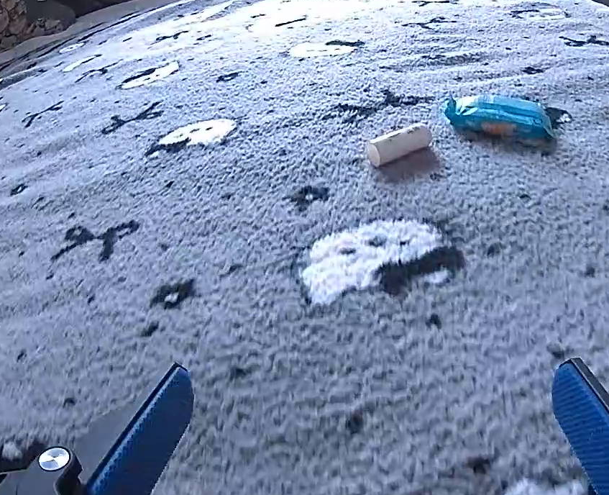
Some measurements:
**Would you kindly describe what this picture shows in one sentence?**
A gripper with blue-padded fingers is over a fluffy grey fabric with white and dark patterns, on which lie a small cream cylinder and a shiny blue packet.

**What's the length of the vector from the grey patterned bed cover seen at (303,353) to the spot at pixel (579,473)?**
14.3 cm

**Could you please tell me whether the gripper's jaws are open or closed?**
Open

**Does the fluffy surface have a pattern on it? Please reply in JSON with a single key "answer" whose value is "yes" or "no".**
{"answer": "yes"}

